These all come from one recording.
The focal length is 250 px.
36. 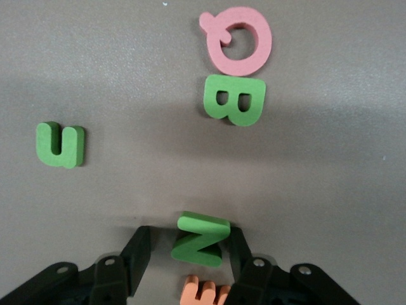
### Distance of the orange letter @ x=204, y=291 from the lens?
15.6 cm

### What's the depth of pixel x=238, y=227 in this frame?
15.2 cm

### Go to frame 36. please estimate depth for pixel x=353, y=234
15.2 cm

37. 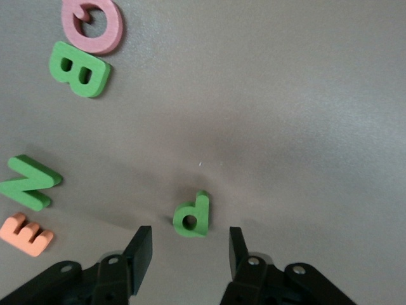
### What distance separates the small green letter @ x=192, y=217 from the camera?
17.8 cm

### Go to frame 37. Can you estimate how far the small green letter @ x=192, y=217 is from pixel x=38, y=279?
9.8 cm

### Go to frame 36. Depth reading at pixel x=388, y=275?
15.8 cm

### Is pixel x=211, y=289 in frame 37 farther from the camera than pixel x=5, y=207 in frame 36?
yes

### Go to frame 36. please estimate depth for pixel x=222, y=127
13.9 cm

